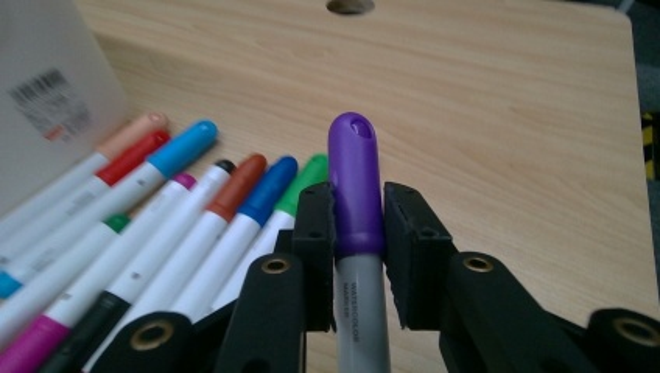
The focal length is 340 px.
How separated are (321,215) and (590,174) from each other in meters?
0.196

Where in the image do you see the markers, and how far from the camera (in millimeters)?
(153, 223), 171 millimeters

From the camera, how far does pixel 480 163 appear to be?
20.7 centimetres

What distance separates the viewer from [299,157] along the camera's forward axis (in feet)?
0.704

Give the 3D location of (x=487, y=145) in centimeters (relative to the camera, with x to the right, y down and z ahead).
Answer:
(10.1, -2.6, 21.6)

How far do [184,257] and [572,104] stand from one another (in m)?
0.268

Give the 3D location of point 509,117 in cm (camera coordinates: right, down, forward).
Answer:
(12.4, -4.8, 23.1)

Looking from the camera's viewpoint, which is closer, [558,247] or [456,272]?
[456,272]

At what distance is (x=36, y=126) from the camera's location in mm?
171

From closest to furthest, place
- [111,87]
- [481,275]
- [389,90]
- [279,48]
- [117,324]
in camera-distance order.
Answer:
1. [481,275]
2. [117,324]
3. [111,87]
4. [389,90]
5. [279,48]

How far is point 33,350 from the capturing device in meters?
0.134

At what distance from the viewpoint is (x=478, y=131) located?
22.4 centimetres

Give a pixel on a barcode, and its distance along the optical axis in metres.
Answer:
[47,100], 0.170 metres

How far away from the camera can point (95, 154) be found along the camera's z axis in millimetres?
199

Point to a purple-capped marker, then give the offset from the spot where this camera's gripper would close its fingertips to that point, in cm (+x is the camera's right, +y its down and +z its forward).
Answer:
(355, 187), offset (-0.1, -0.6, -1.3)

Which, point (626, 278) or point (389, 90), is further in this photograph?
point (389, 90)

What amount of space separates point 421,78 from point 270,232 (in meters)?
0.175

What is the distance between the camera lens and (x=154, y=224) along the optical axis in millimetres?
171

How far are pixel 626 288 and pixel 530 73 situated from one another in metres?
0.171

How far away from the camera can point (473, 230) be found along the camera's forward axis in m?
0.179
